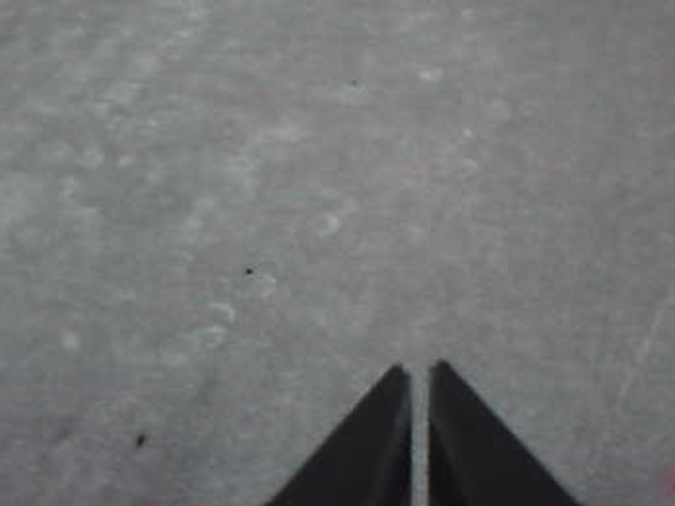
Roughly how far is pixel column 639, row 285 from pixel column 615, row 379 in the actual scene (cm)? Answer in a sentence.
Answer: I'd say 5.0 centimeters.
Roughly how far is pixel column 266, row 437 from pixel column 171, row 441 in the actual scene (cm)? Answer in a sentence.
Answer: I'd say 2.9 centimeters.
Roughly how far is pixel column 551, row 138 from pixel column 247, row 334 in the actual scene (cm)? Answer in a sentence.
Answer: I'd say 18.2 centimeters.
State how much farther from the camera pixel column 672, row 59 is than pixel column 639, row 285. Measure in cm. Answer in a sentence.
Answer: It's 14.5 centimeters farther away.
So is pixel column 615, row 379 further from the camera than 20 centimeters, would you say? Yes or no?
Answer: Yes.
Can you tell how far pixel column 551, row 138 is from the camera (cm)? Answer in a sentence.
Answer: The camera is 40.7 centimeters from pixel column 551, row 138.
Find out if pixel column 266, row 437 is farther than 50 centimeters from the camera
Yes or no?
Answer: No.
